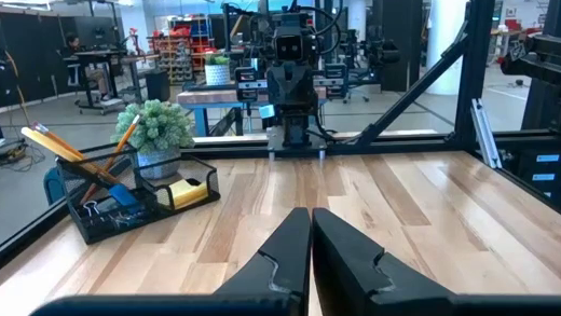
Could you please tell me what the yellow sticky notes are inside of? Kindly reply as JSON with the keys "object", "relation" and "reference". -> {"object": "yellow sticky notes", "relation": "in", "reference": "black mesh desk organizer"}
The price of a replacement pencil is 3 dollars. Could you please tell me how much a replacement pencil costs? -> A replacement pencil costs 3 dollars.
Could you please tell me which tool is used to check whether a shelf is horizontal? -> A spirit level.
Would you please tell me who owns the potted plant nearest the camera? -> I'm sorry, but I can't tell who owns the plant from a photo.
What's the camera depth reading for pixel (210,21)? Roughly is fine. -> 163 inches
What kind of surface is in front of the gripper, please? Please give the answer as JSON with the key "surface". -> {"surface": "light wooden tabletop"}
